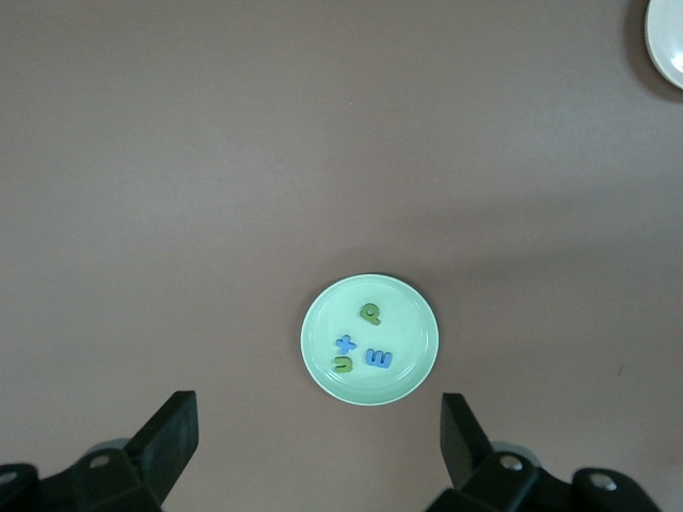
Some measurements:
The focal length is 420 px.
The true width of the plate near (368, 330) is 19.9 cm.
